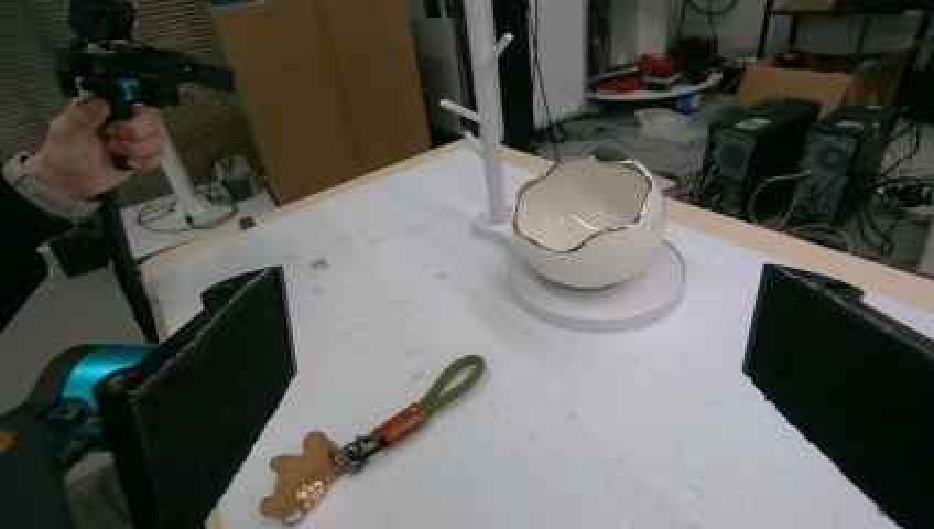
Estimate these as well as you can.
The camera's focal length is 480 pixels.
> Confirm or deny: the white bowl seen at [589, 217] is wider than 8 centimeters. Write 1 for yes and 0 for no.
1
